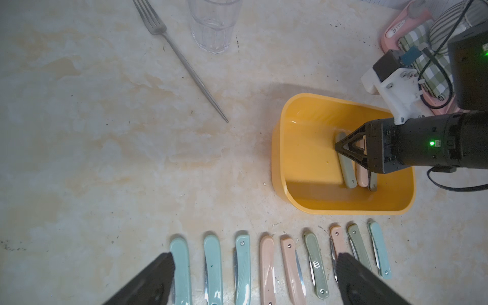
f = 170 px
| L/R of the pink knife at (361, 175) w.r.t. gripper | right |
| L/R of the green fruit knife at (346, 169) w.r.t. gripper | right |
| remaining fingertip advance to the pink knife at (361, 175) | 206mm |
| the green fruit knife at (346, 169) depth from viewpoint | 311mm |
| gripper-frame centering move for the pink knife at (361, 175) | 213mm right, then 83mm down |
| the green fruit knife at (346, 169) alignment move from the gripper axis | 181mm right, then 71mm down |
